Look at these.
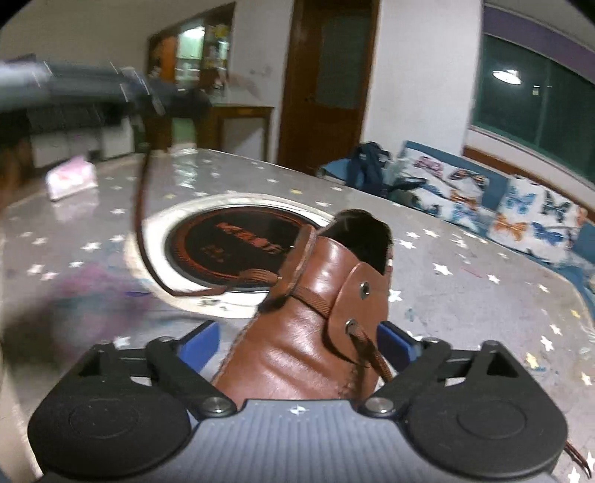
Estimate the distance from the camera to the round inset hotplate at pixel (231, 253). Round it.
About 0.3 m.
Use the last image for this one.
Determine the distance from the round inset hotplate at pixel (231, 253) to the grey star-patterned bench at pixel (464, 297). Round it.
0.3 m
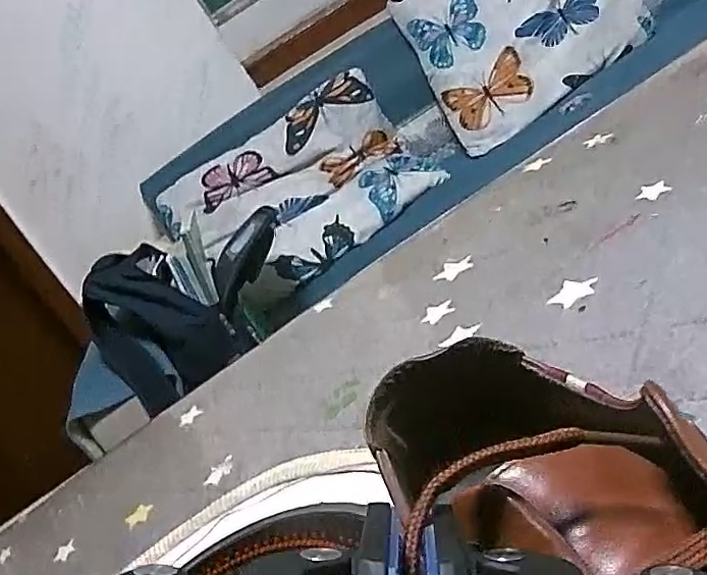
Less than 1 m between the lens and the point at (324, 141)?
nope
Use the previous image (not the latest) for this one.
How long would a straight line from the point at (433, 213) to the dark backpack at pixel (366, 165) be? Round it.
About 0.5 m.
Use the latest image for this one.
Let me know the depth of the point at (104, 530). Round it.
I'd say 0.5 m.
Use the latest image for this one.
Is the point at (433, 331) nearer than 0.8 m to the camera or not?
yep
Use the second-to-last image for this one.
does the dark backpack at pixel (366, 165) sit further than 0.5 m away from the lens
yep
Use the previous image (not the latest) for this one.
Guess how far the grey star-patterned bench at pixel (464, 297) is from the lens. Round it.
Looks like 0.3 m.
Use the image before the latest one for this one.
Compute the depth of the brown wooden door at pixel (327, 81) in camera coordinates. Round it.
I'd estimate 2.2 m.
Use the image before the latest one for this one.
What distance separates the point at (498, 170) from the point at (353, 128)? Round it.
That's roughly 1.3 m.
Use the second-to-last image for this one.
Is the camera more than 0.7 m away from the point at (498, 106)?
yep
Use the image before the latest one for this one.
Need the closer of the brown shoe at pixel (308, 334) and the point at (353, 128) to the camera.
It's the brown shoe at pixel (308, 334).
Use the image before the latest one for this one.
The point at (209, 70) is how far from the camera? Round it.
I'd say 2.8 m.
